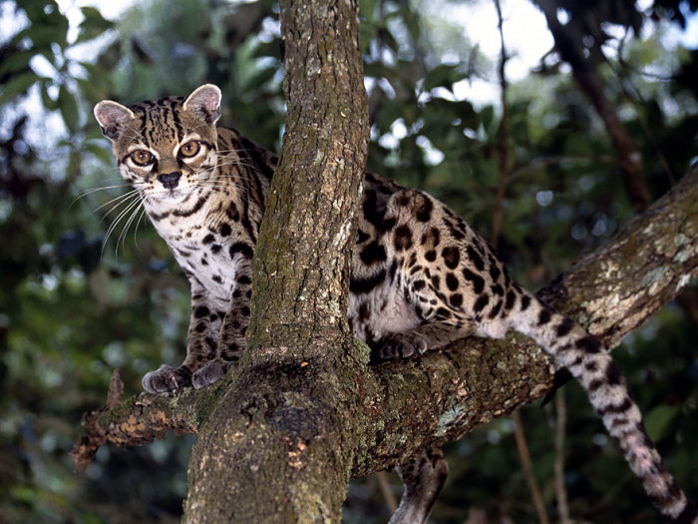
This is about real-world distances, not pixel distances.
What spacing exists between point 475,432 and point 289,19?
6.05 meters

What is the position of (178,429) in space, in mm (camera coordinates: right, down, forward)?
(-835, 822, 3625)

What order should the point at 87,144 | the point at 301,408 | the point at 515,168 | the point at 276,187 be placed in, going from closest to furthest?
the point at 301,408
the point at 276,187
the point at 87,144
the point at 515,168

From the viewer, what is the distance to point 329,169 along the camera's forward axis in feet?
10.4

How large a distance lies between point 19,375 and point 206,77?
15.9ft

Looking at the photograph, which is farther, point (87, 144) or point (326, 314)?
point (87, 144)

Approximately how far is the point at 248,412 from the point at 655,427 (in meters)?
3.49

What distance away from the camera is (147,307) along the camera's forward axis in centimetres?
736

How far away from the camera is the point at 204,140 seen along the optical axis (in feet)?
13.8

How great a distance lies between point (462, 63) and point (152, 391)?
2990mm

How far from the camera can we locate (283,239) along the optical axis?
3.06 meters

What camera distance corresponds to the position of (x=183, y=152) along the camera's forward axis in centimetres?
416

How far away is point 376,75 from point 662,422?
3.12 meters

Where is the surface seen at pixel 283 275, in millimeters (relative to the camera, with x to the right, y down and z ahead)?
(-264, 56, 2988)

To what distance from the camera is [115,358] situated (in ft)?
35.6

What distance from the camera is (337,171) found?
3.18 metres

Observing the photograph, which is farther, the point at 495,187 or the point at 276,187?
the point at 495,187

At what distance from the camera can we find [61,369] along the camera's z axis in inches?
349

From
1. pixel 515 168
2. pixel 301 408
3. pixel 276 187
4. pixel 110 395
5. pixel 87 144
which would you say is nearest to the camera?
pixel 301 408

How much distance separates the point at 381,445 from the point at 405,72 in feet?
11.5

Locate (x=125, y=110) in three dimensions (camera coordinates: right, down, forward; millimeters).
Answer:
(-1277, -864, 4211)

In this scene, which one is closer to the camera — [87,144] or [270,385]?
[270,385]

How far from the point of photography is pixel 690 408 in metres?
5.57
